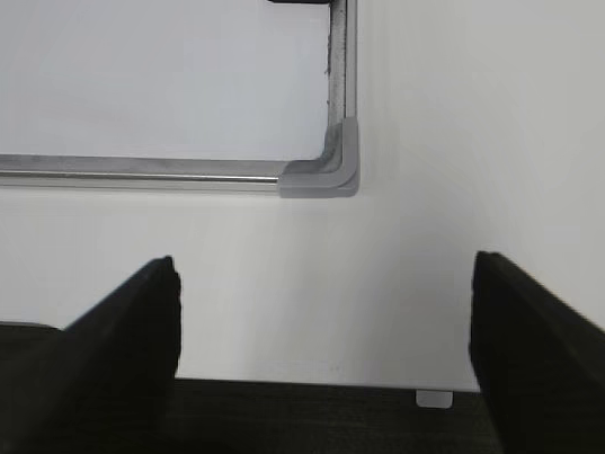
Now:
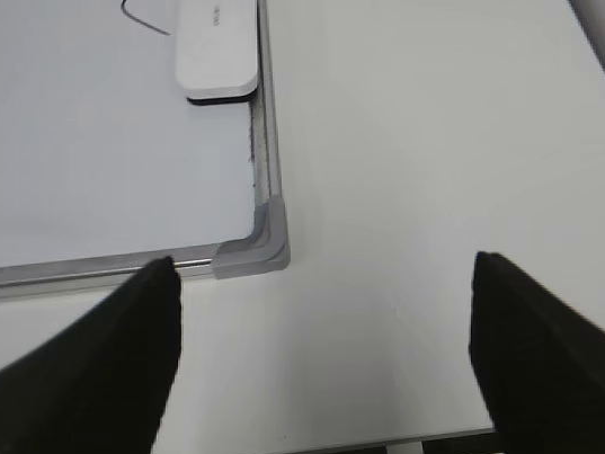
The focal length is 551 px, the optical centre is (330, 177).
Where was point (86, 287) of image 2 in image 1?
[147, 188]
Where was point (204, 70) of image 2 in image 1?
out of view
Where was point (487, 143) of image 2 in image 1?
[594, 82]
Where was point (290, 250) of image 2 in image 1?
[360, 178]
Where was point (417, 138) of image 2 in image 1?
[514, 67]
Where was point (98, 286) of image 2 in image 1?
[159, 188]
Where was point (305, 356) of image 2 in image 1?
[365, 291]
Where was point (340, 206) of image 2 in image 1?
[418, 136]
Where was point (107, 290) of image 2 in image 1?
[167, 194]
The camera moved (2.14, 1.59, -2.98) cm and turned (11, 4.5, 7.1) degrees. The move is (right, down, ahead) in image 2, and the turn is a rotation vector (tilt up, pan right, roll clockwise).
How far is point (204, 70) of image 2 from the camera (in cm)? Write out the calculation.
Same point in image 1: out of view, so can't triangulate
Depth by eye ~ 41.5 cm
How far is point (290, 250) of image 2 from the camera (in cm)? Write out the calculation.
Same point in image 1: (360, 178)
Lens distortion: small
Corrected for the turn = (360, 178) rotated by (-11, -4.5, -7.1) degrees = (323, 284)
Disparity in y = 284 - 250 = 34 px
Pixels from centre = 284 - 177 = 107 px
Depth = (focal length * move down - pixels from centre * move ahead) / disparity = (551 * 1.59 - 107 * (-2.98)) / 34 = (876.09 - (-318.86)) / 34 = 1194.95 / 34 = 35.1 cm
